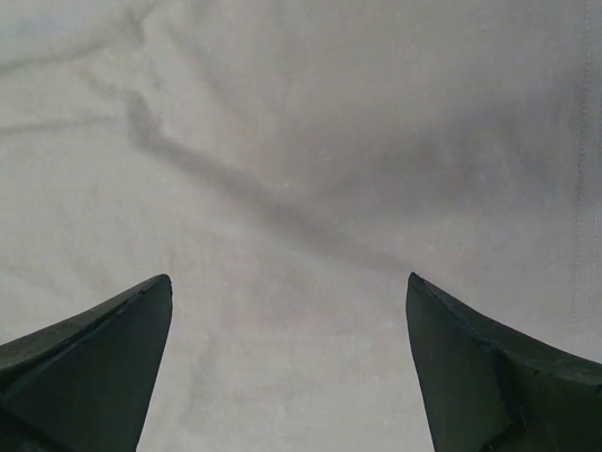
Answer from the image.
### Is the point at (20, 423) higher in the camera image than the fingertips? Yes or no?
No

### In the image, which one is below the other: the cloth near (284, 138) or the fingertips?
The fingertips

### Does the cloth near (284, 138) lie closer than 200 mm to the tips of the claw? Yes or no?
Yes

